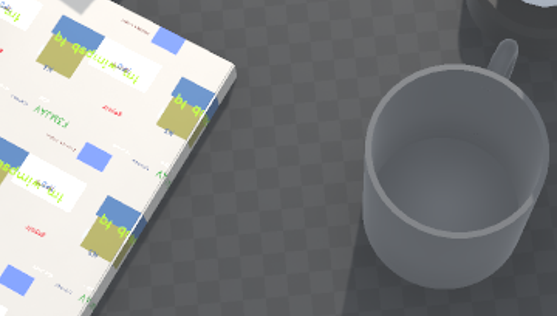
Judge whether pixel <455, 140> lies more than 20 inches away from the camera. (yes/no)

yes

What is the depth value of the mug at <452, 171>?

about 30.4 inches

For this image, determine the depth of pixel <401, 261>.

about 28.7 inches

